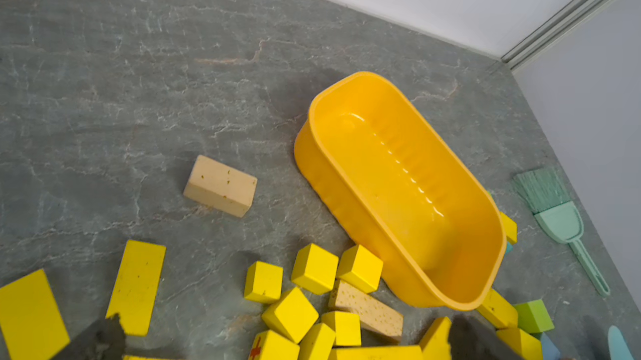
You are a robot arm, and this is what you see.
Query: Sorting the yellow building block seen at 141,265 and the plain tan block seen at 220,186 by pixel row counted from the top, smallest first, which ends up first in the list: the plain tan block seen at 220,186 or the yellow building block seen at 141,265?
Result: The plain tan block
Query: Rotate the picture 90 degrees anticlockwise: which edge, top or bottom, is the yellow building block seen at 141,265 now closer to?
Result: Bottom
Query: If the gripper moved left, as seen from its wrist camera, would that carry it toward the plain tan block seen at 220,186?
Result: Yes
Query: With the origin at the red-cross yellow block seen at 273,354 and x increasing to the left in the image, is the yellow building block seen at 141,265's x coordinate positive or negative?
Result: Positive
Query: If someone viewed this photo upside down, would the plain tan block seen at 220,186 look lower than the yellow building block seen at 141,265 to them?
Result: Yes
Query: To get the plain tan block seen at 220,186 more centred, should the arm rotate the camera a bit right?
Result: No
